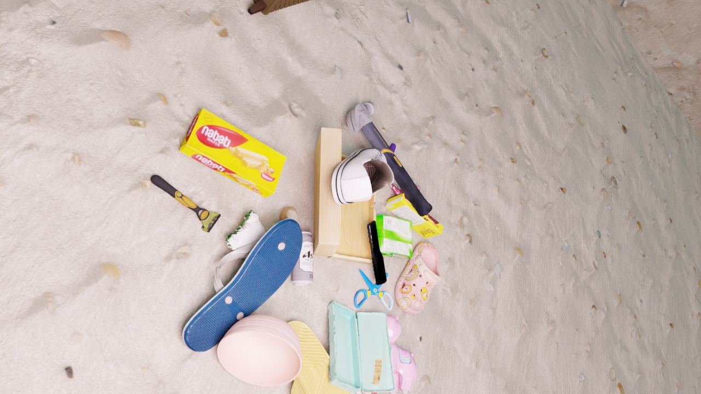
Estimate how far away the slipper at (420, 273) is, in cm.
120.9
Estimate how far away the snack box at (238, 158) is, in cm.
100.9
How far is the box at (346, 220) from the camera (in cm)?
110.8
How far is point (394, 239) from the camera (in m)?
1.188
